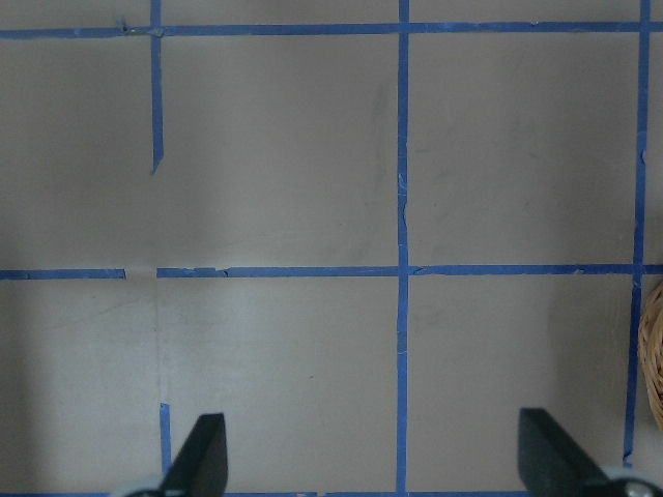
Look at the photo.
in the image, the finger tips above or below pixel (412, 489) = Above.
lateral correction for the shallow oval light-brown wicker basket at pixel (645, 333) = Right.
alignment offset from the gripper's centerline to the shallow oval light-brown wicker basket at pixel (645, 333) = Right by 29.4 centimetres / down by 6.1 centimetres.
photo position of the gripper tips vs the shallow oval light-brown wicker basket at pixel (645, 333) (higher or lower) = Lower.
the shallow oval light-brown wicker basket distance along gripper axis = 30.8 centimetres.
